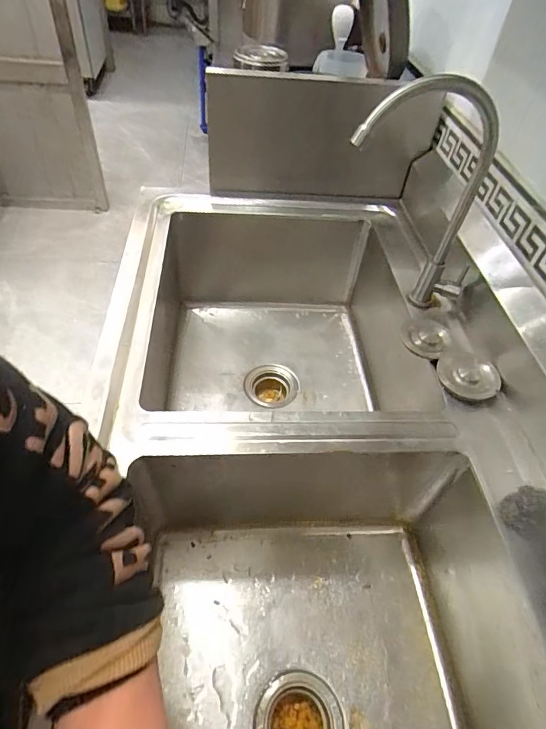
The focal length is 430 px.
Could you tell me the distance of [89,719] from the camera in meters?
0.240

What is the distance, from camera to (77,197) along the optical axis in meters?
2.130

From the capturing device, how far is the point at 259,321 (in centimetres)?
101.6

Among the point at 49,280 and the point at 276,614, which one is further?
the point at 49,280

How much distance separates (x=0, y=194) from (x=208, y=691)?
2322mm

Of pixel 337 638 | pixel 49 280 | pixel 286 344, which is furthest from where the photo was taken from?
pixel 49 280

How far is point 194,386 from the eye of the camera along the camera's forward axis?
0.877 metres

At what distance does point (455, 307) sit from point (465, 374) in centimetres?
16.8

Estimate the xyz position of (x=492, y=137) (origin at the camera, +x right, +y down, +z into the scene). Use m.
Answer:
(0.277, -0.286, 0.547)

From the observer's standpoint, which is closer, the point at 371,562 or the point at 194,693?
the point at 194,693

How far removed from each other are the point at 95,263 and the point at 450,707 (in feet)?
6.211

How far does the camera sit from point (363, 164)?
85.3 centimetres

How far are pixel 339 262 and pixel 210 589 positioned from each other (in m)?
0.726

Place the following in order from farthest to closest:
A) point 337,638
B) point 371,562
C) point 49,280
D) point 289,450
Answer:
point 49,280
point 371,562
point 337,638
point 289,450

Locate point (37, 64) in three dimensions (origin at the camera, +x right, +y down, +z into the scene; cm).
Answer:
(-94.7, -120.3, 173.9)

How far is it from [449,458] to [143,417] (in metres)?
0.389

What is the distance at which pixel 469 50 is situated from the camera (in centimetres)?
82.7

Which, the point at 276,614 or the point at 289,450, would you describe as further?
the point at 276,614

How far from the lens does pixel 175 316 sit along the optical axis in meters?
0.963

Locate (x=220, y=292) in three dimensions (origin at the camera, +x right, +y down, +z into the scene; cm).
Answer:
(-13.0, -17.8, 107.1)

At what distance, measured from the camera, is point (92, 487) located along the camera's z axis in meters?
0.278

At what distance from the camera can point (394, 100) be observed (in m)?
0.491

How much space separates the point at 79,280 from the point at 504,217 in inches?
63.54
